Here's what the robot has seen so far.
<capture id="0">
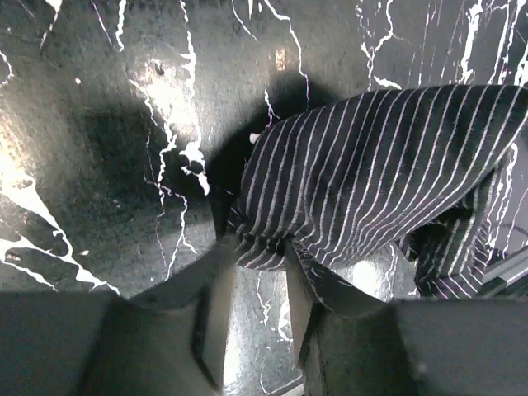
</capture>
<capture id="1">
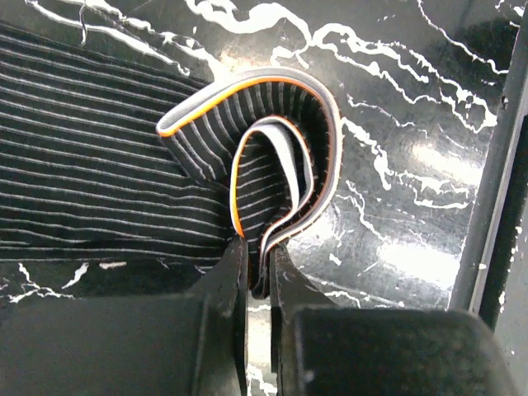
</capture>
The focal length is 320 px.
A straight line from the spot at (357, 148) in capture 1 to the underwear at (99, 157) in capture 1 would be 5 inches long.
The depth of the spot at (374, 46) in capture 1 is 7 inches.
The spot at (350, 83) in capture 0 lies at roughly 7 inches from the camera.
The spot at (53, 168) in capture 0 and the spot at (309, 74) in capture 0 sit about 5 inches from each other.
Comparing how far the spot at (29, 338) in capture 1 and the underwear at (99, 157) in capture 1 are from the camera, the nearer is the spot at (29, 338) in capture 1.
